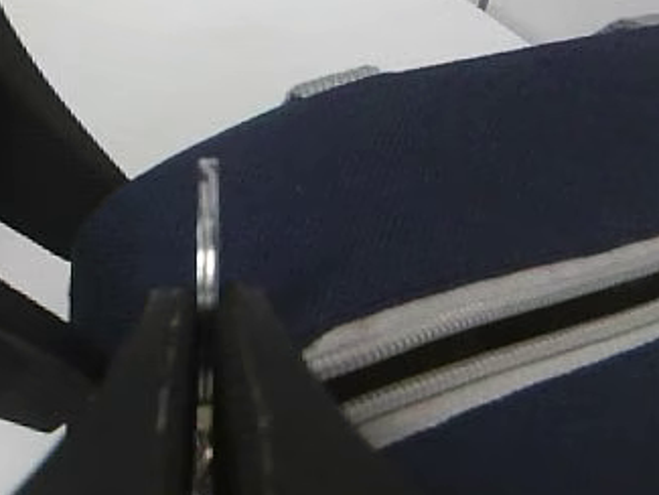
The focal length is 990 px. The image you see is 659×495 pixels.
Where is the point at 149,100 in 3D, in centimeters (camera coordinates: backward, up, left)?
(-53.8, 8.1, 9.9)

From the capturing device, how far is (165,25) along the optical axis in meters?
0.581

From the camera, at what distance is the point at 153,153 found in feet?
1.683

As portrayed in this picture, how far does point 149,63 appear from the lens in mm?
558

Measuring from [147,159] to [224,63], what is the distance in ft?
0.283

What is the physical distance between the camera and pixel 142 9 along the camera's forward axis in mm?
589

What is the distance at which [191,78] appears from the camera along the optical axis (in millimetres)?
553

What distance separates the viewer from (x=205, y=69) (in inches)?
21.94

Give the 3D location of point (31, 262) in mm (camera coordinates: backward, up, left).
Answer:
(-463, -8, 141)

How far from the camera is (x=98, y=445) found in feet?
0.274

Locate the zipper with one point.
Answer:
(534, 293)

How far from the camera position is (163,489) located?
0.078m

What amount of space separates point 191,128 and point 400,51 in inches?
5.35

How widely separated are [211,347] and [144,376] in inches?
0.41
